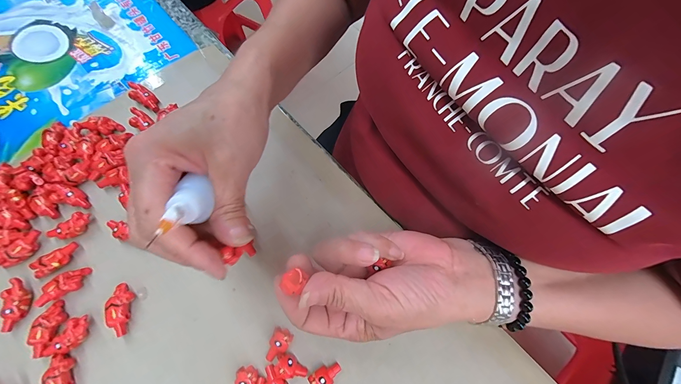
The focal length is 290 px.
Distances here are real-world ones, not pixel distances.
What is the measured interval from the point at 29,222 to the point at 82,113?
0.413 feet

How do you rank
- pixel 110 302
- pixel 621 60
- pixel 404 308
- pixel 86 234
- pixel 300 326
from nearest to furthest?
pixel 621 60, pixel 404 308, pixel 300 326, pixel 110 302, pixel 86 234

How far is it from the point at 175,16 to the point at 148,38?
0.053 m

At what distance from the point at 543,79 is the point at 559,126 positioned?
0.026 metres

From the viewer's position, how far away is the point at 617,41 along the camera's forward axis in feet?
0.403

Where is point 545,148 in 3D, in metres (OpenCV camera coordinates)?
(0.111, -0.023, 0.157)

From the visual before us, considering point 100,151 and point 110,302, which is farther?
point 100,151

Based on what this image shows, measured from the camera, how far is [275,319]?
0.251 m

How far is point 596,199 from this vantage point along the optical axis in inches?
5.96

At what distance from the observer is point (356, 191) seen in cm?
30.6

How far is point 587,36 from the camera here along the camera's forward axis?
0.128m

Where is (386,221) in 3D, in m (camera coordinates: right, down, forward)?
(0.046, 0.030, 0.292)

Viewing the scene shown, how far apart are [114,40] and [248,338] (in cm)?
39.1

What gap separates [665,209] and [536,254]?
0.074 m

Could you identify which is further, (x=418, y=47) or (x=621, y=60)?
(x=418, y=47)

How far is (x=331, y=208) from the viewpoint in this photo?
298 millimetres

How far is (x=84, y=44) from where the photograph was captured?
357 mm

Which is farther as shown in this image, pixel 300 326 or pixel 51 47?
pixel 51 47

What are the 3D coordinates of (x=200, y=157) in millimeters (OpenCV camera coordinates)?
(-80, -20, 166)

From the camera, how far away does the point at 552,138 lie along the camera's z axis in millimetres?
156

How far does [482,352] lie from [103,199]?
383 mm

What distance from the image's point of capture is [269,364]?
23.7 cm

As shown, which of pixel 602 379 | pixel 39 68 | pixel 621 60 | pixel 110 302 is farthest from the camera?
pixel 602 379
